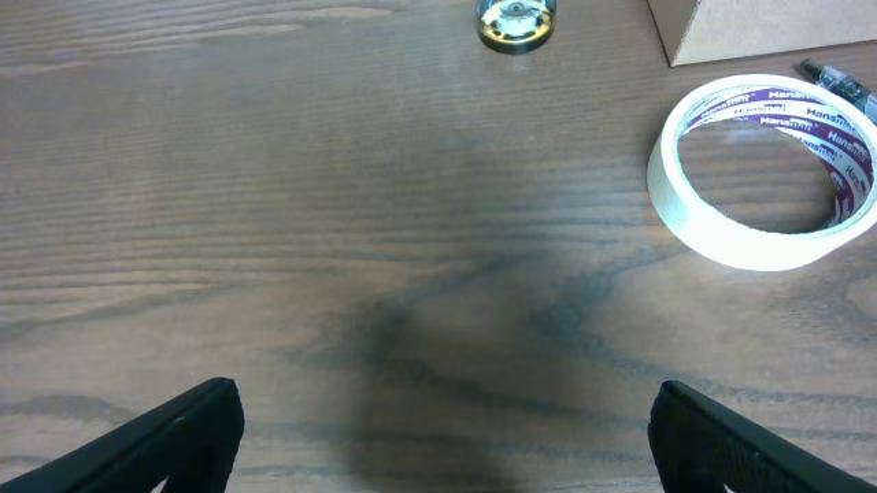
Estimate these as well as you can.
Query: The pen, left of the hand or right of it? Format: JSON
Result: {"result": "right"}
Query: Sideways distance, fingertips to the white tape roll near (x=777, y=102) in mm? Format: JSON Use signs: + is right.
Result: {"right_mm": 159}
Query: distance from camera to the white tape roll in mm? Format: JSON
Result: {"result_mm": 208}
